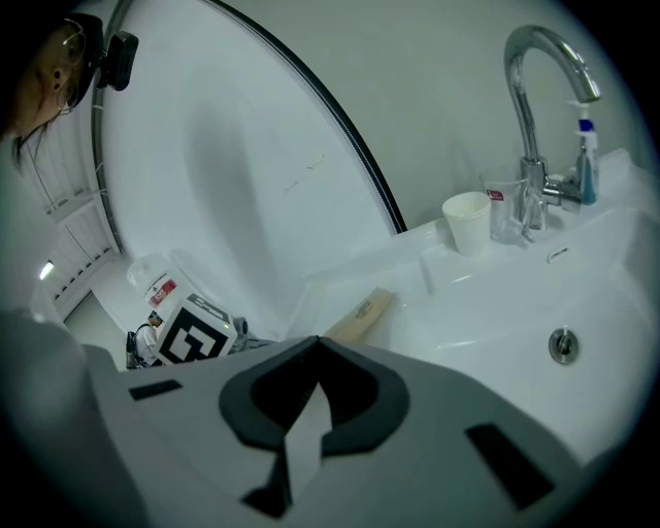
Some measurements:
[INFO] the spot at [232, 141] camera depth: 10.3 in
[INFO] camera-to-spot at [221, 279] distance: 21.0 in
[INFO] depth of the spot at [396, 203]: 14.7 in
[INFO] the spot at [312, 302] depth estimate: 13.5 in
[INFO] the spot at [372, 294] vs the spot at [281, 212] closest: the spot at [372, 294]
